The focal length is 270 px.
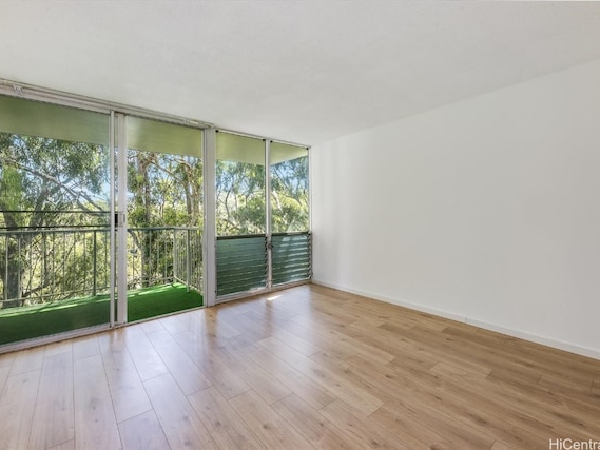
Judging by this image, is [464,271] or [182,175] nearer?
[464,271]

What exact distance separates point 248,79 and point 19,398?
276 cm

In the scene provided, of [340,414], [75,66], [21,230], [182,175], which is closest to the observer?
[340,414]

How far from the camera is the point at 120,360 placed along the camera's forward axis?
2163 millimetres

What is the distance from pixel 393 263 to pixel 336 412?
2296 millimetres

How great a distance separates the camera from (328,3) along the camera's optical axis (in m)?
1.53

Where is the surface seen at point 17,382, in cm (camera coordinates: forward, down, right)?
(188, 109, -196)

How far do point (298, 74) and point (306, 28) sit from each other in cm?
54

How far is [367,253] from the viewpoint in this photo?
385cm

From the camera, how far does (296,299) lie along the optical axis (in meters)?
3.73

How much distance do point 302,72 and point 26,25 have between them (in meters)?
1.78

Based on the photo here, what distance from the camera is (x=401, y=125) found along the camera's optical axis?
339 cm

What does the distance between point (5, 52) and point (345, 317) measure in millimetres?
3604

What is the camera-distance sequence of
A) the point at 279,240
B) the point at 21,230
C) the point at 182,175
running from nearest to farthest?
the point at 21,230 → the point at 182,175 → the point at 279,240

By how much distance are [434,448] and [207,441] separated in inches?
43.8

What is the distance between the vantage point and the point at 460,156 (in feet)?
9.49

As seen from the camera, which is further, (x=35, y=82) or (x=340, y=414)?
(x=35, y=82)

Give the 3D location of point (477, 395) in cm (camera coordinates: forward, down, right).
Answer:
(169, 106, 110)

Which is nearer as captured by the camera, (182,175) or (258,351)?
(258,351)

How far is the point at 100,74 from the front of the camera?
7.24ft

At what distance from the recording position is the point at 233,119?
10.8ft

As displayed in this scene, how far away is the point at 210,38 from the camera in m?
1.80

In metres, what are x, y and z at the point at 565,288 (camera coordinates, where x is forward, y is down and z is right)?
(2.27, 0.52, 2.20)
